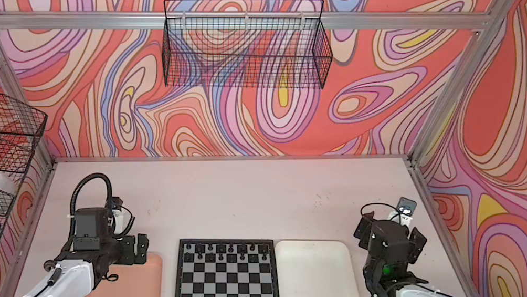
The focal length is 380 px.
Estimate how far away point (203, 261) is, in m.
0.984
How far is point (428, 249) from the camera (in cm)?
103.7
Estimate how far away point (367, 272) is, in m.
0.757
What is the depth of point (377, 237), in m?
0.708
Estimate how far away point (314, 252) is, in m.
1.008
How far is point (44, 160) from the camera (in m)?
1.234
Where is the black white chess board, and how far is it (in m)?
(223, 286), 0.938 m
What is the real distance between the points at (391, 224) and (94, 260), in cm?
54.6
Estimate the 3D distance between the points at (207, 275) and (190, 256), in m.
0.066
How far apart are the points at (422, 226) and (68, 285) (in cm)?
95.4
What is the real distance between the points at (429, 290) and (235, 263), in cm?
46.6
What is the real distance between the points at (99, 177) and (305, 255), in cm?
56.9
